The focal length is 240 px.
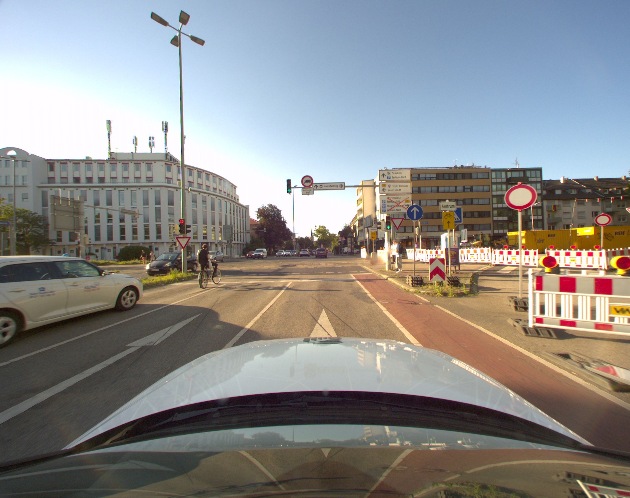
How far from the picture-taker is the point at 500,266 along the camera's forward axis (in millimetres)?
14394

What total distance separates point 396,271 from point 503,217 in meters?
53.7

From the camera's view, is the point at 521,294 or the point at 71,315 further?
the point at 521,294

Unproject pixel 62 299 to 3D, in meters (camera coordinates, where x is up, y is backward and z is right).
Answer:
(-1.03, -4.70, -5.13)

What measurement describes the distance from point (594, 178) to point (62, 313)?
9294 cm

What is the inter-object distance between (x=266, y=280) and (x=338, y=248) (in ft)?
180

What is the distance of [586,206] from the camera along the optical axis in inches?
2072

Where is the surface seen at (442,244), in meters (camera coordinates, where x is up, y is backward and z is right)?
(0.30, -20.81, 10.85)

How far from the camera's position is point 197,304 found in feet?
22.0

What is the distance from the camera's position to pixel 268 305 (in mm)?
6411

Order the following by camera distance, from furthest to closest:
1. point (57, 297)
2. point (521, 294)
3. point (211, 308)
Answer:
1. point (521, 294)
2. point (211, 308)
3. point (57, 297)

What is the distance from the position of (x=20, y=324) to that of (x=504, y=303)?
10119 mm

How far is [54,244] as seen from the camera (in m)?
45.2

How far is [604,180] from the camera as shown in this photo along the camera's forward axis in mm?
58359

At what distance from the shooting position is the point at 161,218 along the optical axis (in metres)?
49.7

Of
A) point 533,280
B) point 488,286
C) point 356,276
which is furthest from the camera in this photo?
point 356,276

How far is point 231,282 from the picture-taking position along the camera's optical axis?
36.1 ft

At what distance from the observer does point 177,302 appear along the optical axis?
6.92 m

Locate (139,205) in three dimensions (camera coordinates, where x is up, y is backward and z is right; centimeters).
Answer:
(868, -4938, -3773)

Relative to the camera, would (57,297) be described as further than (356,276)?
No

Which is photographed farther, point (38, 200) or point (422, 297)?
point (38, 200)

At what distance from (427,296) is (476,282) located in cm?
362

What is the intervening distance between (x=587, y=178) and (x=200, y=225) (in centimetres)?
9569
